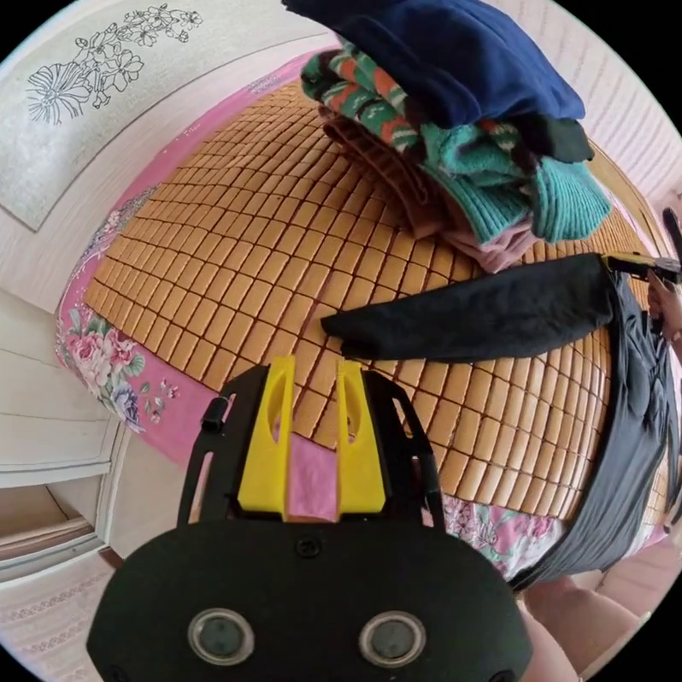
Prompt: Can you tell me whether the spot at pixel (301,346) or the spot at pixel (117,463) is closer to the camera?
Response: spot at pixel (301,346)

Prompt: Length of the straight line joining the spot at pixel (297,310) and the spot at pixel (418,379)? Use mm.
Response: 129

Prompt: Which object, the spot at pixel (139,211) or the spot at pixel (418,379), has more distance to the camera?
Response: spot at pixel (139,211)

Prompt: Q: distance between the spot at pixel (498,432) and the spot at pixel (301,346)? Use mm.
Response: 208

